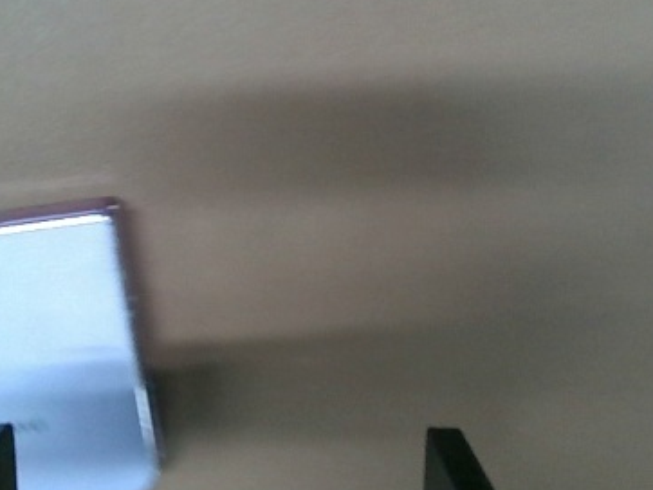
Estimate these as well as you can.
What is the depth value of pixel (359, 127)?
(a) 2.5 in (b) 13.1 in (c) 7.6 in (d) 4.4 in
(c)
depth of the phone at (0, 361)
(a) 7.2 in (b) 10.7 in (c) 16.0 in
(a)
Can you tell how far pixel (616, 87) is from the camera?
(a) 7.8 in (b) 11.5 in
(a)
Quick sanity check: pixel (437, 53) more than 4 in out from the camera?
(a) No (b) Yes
(b)
